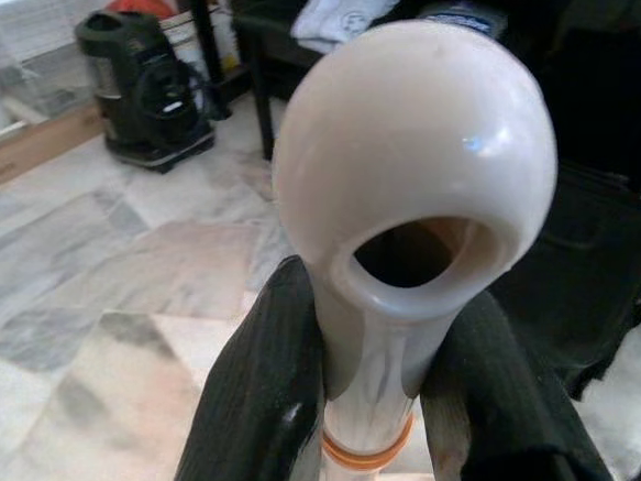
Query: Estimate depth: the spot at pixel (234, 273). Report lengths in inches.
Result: 43.3 in
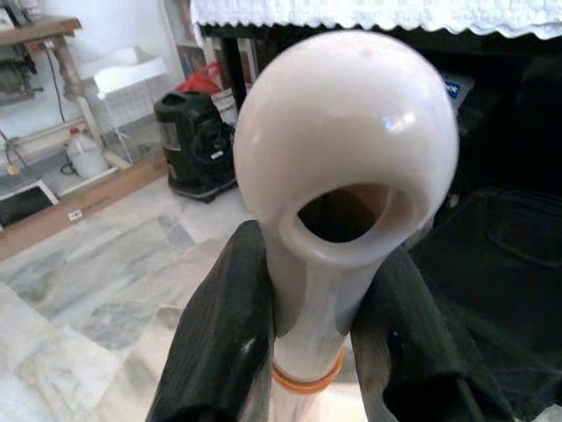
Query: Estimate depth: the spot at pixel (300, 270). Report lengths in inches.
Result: 2.5 in
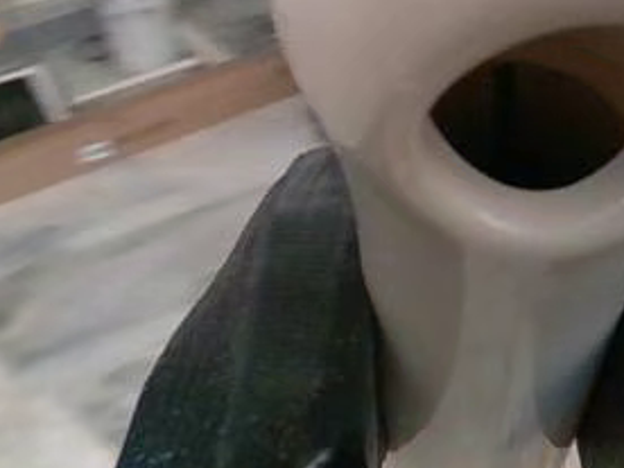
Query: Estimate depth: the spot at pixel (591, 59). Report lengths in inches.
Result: 2.4 in
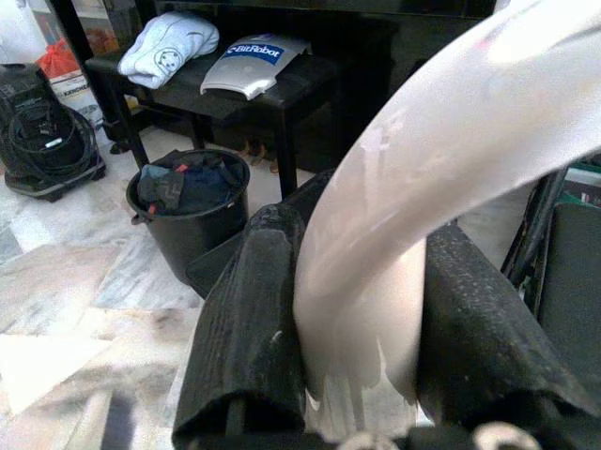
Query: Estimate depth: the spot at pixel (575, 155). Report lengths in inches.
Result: 2.3 in
